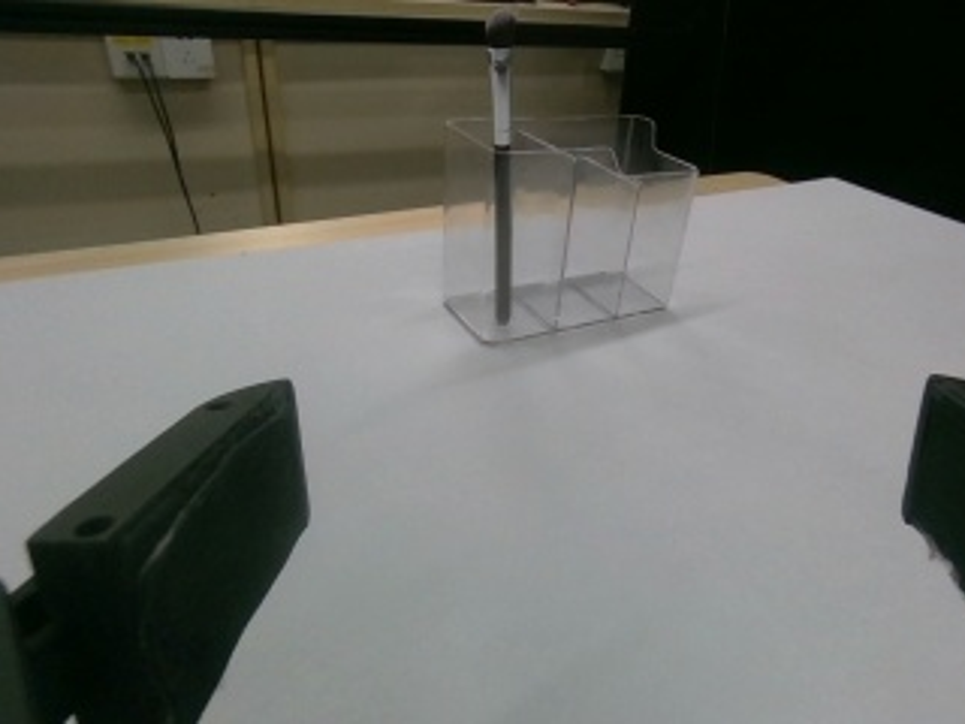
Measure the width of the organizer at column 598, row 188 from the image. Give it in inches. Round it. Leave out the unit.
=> 5
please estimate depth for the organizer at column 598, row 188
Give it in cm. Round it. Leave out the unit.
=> 32
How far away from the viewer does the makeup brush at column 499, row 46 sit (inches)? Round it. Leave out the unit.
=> 10
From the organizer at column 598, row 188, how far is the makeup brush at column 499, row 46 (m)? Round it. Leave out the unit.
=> 0.09
